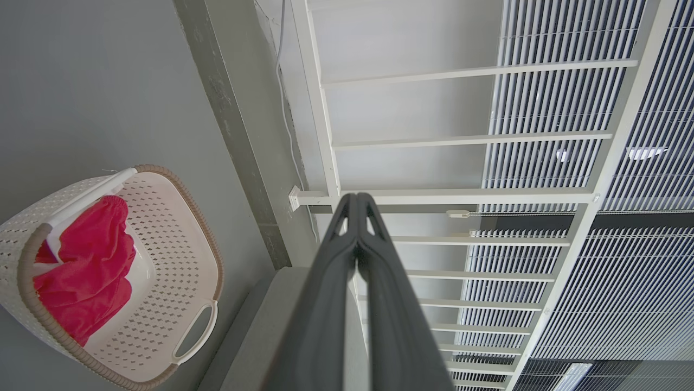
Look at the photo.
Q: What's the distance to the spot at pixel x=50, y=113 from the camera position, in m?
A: Looks like 0.354 m.
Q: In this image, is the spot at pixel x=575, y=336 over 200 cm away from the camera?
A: No
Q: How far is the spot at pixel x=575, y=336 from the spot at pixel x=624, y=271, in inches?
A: About 17.9 in apart.
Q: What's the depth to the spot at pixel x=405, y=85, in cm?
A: The depth is 94.9 cm.
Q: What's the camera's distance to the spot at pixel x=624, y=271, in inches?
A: 40.0 in from the camera.
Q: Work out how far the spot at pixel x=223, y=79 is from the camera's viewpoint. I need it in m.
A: I'd estimate 0.641 m.
